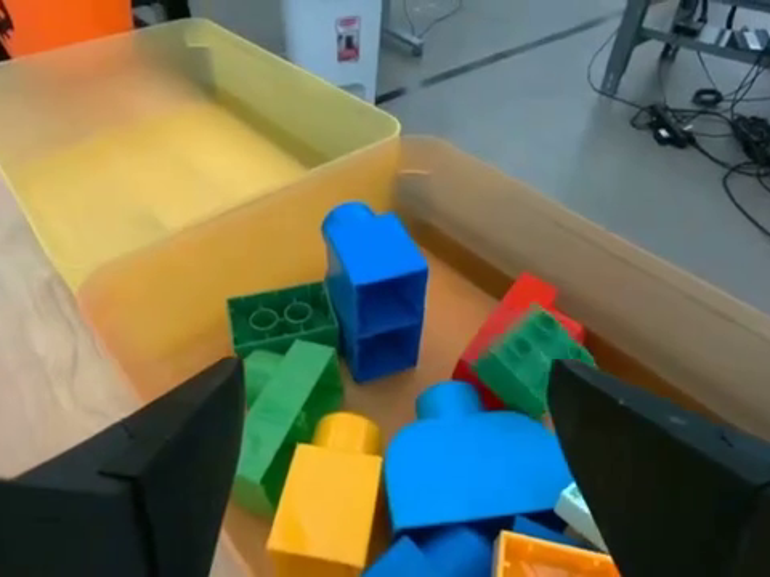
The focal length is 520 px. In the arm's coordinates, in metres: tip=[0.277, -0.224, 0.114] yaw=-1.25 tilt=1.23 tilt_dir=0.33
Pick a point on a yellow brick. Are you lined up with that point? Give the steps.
Yellow brick: at (323, 528)
Where the gripper would land if it went straight down: (391, 549)
Gap right in the image ≈ -0.022 m
Gap up in the image ≈ 0.006 m
Image right, in the arm's axes = (cos(yaw), sin(yaw)) = (cos(-1.25), sin(-1.25)) = (0.315, -0.949)
Image up, in the arm's axes = (-sin(yaw), cos(yaw)) = (0.949, 0.315)
Move = gap right · image right + gap up · image up = -0.022 · (0.315, -0.949) + 0.006 · (0.949, 0.315) = (-0.001, 0.023) m
New position = tip + move = (0.277, -0.224) + (-0.001, 0.023) = (0.276, -0.201) m
Length of the move = √((-0.001)² + 0.023²) = 0.023 m
Lined up (within 0.02 m)? 0.023 ≥ 0.02, so no
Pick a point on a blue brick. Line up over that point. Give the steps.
Blue brick: at (451, 553)
Where the gripper would land if it went straight down: (391, 549)
Gap right in the image ≈ 0.019 m
Gap up in the image ≈ 0.000 m
Image right, in the arm's axes = (cos(yaw), sin(yaw)) = (cos(-1.25), sin(-1.25)) = (0.315, -0.949)
Image up, in the arm's axes = (-sin(yaw), cos(yaw)) = (0.949, 0.315)
Move = gap right · image right + gap up · image up = 0.019 · (0.315, -0.949) + 0.000 · (0.949, 0.315) = (0.006, -0.018) m
New position = tip + move = (0.277, -0.224) + (0.006, -0.018) = (0.283, -0.242) m
Length of the move = √(0.006² + (-0.018)²) = 0.019 m
Already lined up (within 0.02 m)? 0.019 < 0.02, so yes
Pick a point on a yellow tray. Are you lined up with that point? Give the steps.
Yellow tray: at (148, 125)
Where the gripper would land if it went straight down: (391, 549)
Gap right in the image ≈ -0.180 m
Gap up in the image ≈ 0.333 m
Image right, in the arm's axes = (cos(yaw), sin(yaw)) = (cos(-1.25), sin(-1.25)) = (0.315, -0.949)
Image up, in the arm's axes = (-sin(yaw), cos(yaw)) = (0.949, 0.315)
Move = gap right · image right + gap up · image up = -0.180 · (0.315, -0.949) + 0.333 · (0.949, 0.315) = (0.259, 0.276) m
New position = tip + move = (0.277, -0.224) + (0.259, 0.276) = (0.536, 0.052) m
Length of the move = √(0.259² + 0.276²) = 0.378 m
Lined up (within 0.02 m)? 0.378 ≥ 0.02, so no
